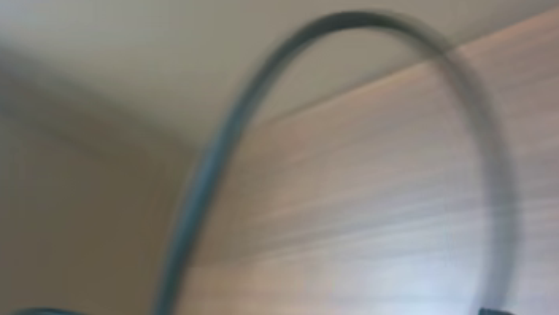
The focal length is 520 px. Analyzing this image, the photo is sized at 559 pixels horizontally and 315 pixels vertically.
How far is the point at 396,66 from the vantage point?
2.509 feet

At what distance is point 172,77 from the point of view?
90.2 cm

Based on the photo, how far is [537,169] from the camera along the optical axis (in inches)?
20.99

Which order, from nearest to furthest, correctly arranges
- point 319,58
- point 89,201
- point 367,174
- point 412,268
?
1. point 412,268
2. point 367,174
3. point 319,58
4. point 89,201

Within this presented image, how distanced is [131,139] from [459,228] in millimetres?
709

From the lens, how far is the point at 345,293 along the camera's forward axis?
0.655 meters

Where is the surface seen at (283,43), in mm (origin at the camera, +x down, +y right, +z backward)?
(-169, 4, -767)

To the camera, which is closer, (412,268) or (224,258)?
(412,268)

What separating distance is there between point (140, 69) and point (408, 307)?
0.594m

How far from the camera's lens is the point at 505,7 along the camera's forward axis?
635 millimetres

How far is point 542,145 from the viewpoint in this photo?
1.771ft

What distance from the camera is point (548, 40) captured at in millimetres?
588

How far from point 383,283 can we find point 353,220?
109 millimetres

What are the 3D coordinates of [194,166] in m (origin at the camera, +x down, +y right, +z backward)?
(0.019, -0.191, -1.135)

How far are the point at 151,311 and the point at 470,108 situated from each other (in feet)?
2.355

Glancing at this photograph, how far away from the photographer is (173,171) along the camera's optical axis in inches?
43.46

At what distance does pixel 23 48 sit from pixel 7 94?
0.095 metres

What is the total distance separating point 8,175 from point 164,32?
1.333 feet

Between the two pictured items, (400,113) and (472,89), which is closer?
(472,89)

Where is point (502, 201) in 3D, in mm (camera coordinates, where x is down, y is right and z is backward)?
(44, 226, -547)

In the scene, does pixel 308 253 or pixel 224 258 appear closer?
pixel 308 253

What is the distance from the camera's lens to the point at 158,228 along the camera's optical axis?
3.471ft

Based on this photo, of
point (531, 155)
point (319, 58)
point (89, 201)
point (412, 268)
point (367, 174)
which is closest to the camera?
point (531, 155)
